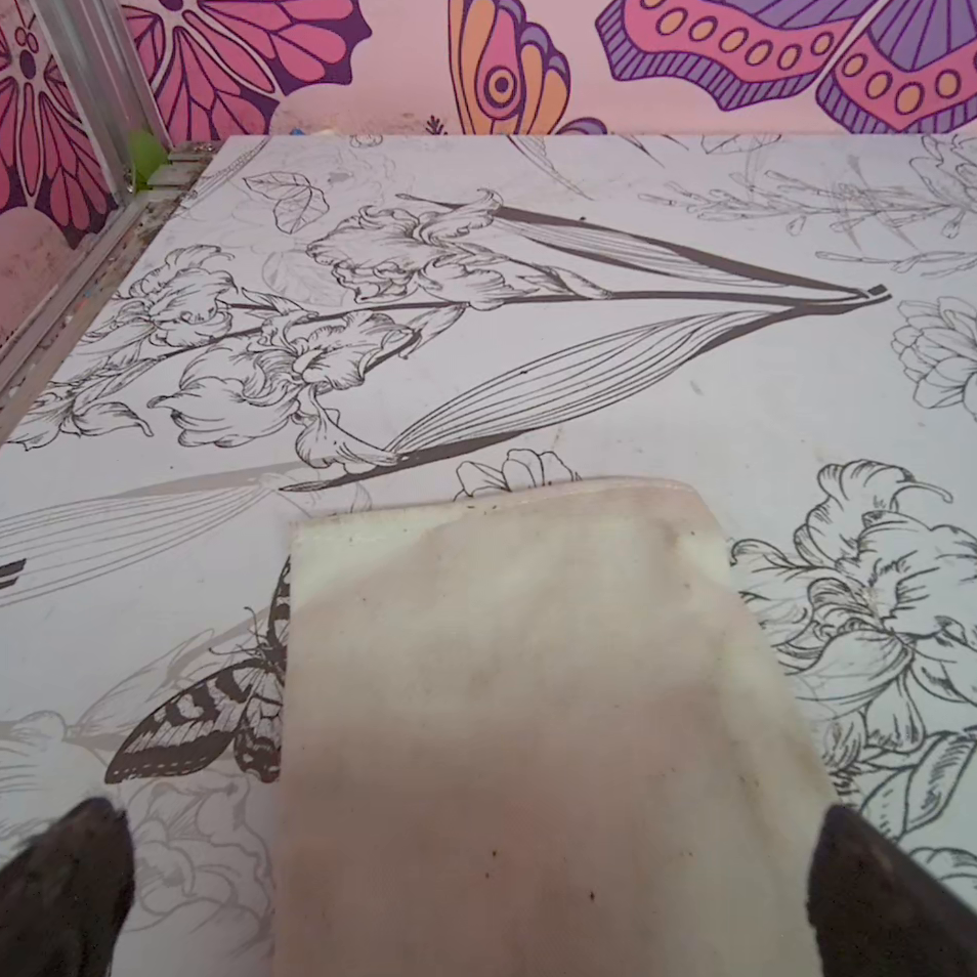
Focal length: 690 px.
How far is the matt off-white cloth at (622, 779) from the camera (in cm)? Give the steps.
Actual size ≈ 12.6 cm
Opposite edges: (281, 779), (825, 779)
Size in pixels = 825 - 281 = 544 px
Depth = focal length × actual size / size in pixels = 690 × 12.6 / 544 = 16.0 cm
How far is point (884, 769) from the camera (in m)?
0.166
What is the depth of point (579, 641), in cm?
18.1
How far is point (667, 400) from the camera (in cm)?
24.9
